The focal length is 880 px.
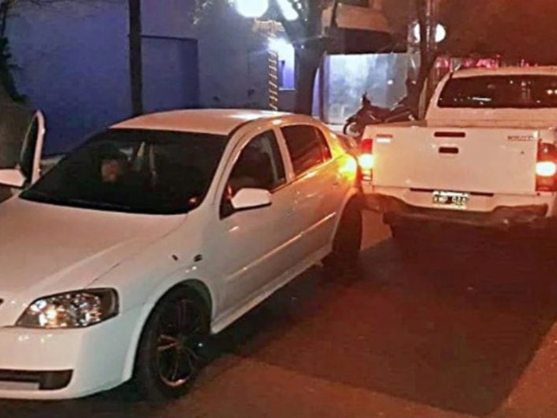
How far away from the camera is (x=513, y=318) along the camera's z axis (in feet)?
23.6

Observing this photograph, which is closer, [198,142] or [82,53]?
[198,142]

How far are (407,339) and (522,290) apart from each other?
1914mm

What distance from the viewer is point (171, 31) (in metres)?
19.0

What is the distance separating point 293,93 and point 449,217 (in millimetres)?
17068

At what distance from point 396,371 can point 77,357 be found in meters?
2.26

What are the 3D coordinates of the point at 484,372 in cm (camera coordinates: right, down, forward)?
(138, 110, 595)

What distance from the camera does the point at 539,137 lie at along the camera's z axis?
7.70 metres

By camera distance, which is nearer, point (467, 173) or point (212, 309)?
point (212, 309)

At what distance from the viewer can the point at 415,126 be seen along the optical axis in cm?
851

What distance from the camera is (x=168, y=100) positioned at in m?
19.2

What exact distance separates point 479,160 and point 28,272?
4543 millimetres

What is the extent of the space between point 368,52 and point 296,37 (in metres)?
8.81

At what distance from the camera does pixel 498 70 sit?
10.7 meters

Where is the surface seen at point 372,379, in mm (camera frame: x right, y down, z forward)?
(614, 1117, 5799)

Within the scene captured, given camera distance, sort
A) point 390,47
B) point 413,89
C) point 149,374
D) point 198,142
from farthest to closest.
1. point 390,47
2. point 413,89
3. point 198,142
4. point 149,374

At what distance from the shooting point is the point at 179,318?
5.43 m

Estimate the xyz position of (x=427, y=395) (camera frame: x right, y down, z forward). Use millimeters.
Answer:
(934, 1167, 5548)

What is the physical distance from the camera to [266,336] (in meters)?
6.69

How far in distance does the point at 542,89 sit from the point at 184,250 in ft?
21.0

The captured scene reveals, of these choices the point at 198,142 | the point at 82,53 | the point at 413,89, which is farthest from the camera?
the point at 413,89

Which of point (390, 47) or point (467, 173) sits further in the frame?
point (390, 47)

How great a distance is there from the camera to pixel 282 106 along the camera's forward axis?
24.2m
